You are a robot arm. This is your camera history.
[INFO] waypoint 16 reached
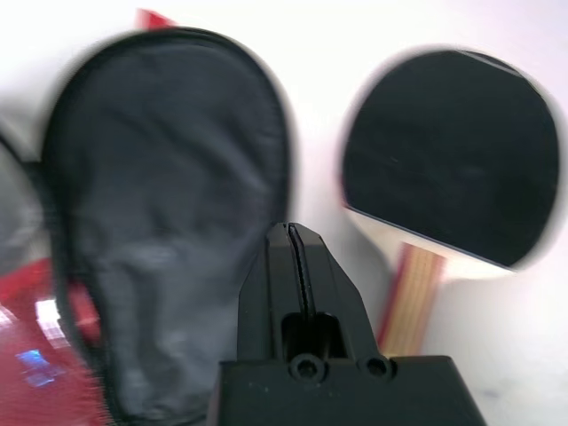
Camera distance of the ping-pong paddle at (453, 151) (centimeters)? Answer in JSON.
{"estimate_cm": 21.8}
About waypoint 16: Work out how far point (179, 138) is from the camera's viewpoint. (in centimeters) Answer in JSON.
{"estimate_cm": 24.8}
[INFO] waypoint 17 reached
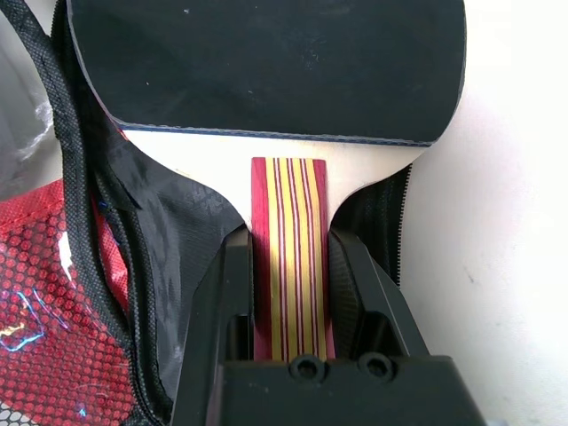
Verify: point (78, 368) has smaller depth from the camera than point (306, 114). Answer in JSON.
{"estimate": false}
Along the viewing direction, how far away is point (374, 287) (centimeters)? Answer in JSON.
{"estimate_cm": 9.1}
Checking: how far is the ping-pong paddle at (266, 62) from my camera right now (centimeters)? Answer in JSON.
{"estimate_cm": 12.3}
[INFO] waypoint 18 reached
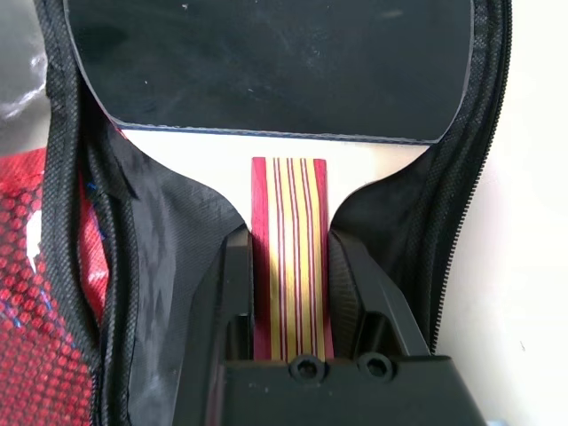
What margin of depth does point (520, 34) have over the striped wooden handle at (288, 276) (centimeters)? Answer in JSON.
{"estimate_cm": 3.1}
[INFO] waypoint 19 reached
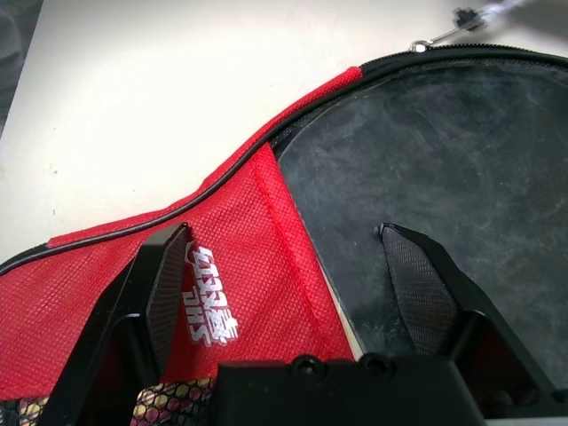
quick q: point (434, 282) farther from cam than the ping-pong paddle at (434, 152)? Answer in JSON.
{"estimate": false}
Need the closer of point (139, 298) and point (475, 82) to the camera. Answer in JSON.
{"estimate": "point (139, 298)"}
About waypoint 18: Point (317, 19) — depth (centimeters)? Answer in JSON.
{"estimate_cm": 12.2}
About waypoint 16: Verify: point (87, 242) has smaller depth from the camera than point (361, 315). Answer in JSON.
{"estimate": false}
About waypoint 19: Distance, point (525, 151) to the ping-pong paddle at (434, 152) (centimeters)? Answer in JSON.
{"estimate_cm": 3.7}
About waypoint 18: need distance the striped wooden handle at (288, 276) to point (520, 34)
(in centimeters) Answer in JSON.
{"estimate_cm": 13.8}
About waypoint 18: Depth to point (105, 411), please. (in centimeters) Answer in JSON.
{"estimate_cm": 12.7}
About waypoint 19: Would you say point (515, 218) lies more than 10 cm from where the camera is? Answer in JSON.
{"estimate": true}
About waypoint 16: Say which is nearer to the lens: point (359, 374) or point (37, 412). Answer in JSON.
{"estimate": "point (359, 374)"}
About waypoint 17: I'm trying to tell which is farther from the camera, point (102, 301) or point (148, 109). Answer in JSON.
{"estimate": "point (102, 301)"}
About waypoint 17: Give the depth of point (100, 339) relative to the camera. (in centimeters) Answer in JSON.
{"estimate_cm": 16.4}
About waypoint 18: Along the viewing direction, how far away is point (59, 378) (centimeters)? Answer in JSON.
{"estimate_cm": 13.1}
